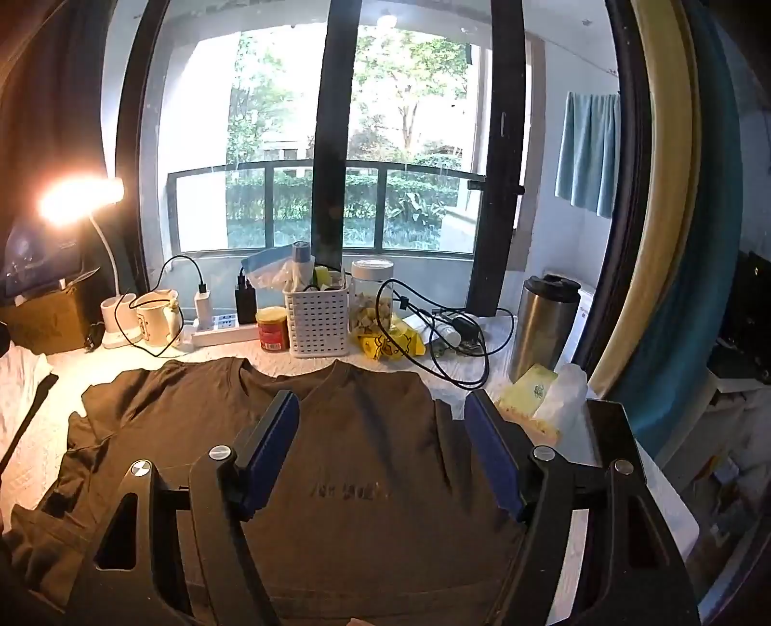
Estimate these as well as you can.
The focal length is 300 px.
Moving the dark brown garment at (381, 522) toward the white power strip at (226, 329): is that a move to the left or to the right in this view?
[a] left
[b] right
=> [a]
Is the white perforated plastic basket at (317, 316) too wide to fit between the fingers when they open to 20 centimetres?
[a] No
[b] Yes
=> [a]
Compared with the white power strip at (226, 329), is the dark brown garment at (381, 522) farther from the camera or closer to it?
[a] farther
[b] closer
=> [b]
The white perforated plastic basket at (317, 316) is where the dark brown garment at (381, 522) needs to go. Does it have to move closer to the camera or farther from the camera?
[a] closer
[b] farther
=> [b]
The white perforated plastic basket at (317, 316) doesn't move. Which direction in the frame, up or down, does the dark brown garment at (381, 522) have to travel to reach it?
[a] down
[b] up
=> [b]
